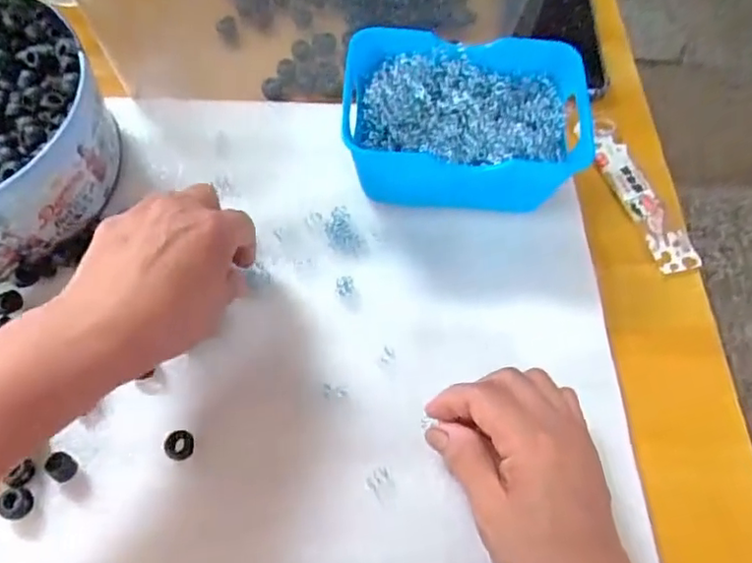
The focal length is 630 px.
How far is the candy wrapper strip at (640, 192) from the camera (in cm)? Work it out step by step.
Edge pixels: (596, 121), (686, 271)
Physical size ≈ 12.5 cm
Size in the image = sqrt((686 - 596)^2 + (271 - 121)^2) = 175 px
Distance = focal length * physical size / size in the image = 630 * 12.5 / 175 = 45.0 cm
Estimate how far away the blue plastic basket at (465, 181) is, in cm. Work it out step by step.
Edge pixels: (341, 118), (594, 120)
Physical size ≈ 16.6 cm
Size in the image = sqrt((594 - 341)^2 + (120 - 118)^2) = 253 px
Distance = focal length * physical size / size in the image = 630 * 16.6 / 253 = 41.3 cm
